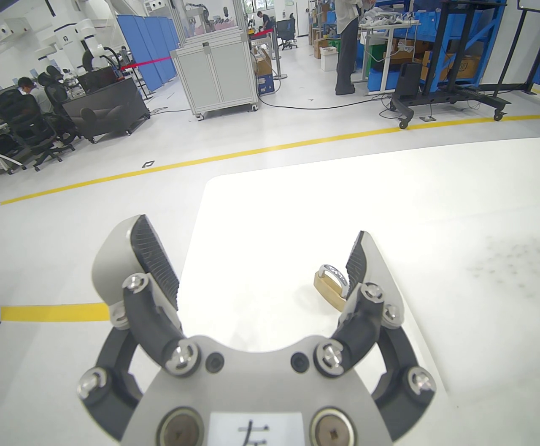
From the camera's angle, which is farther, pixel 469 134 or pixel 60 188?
pixel 60 188

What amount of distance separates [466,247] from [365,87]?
11.414ft

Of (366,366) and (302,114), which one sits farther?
(302,114)

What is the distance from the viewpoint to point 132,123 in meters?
3.287

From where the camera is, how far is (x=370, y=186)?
0.371 metres

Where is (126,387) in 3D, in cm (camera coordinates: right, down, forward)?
(-4.8, 5.8, 6.7)

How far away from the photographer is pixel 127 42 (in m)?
5.139

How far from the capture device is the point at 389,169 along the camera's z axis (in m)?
0.392

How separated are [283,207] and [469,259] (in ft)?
0.892

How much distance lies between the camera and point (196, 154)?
2.247 metres

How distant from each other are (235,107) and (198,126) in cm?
74.3

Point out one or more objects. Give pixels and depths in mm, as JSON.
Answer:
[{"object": "small brass padlock", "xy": [331, 291], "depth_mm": 227}]

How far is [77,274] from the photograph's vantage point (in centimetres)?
132.1

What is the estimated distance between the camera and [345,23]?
2059 mm

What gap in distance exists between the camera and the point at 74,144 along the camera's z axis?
3.435 metres

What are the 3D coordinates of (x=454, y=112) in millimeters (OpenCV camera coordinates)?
(1989, -1145, 1931)

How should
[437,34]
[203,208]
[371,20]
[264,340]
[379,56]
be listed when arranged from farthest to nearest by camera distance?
[379,56]
[371,20]
[437,34]
[203,208]
[264,340]

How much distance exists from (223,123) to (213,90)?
56.7 cm
